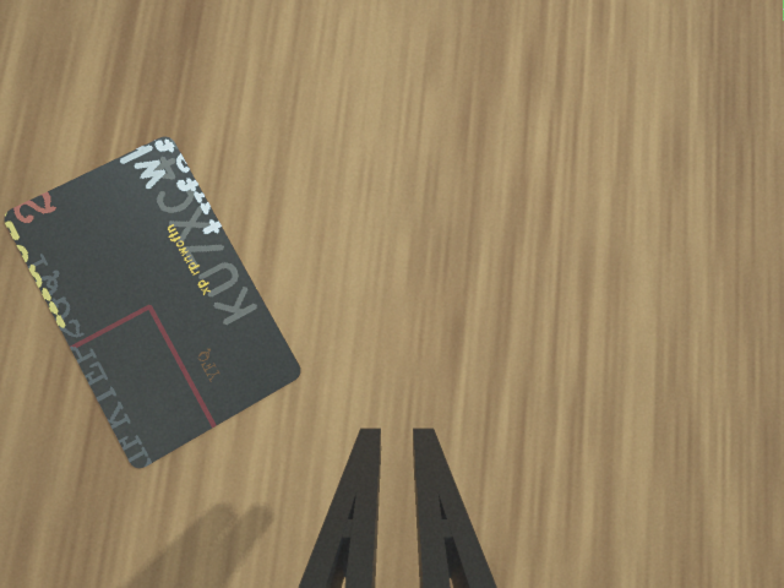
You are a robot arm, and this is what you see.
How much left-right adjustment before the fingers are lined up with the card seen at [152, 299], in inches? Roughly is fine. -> 3 in to the left.
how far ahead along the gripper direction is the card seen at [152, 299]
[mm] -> Approximately 49 mm.
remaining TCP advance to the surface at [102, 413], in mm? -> Approximately 35 mm.
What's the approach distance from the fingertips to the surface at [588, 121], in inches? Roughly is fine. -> Approximately 3 in.
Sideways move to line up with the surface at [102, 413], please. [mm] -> 84 mm to the left.
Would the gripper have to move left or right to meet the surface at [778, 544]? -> Right.
